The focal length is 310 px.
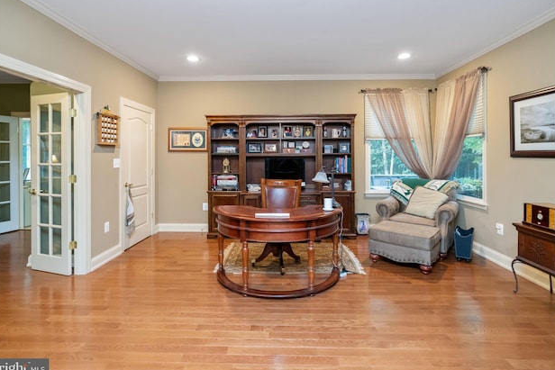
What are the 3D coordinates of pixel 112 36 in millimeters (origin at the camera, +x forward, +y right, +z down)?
(3507, -1893, -1701)

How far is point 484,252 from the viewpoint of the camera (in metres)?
3.96

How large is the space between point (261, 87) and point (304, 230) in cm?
325

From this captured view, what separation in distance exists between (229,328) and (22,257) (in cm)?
335

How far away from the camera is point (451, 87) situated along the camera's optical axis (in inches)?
177

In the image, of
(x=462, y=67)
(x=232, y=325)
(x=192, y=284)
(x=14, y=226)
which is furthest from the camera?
(x=14, y=226)

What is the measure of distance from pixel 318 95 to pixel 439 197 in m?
2.46

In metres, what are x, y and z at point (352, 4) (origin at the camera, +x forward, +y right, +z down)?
(2.83, 0.69, -1.65)

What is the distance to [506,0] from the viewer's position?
9.08 feet

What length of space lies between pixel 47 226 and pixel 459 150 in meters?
5.34

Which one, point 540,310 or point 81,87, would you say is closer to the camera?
point 540,310

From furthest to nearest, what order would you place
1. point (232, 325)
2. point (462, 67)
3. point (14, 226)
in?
point (14, 226)
point (462, 67)
point (232, 325)

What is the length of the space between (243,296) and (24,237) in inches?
173

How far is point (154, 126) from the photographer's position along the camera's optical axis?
16.8ft

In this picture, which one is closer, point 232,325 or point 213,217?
point 232,325

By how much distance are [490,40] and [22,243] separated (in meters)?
6.94

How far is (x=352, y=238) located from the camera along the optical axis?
4.89 metres

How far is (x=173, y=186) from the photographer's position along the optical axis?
531 centimetres

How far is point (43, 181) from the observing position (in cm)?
343

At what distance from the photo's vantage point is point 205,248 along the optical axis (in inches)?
172

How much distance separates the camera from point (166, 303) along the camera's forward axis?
268cm

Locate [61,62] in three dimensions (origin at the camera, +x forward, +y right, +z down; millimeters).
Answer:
(3047, -2150, -1220)

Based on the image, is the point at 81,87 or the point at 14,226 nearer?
the point at 81,87
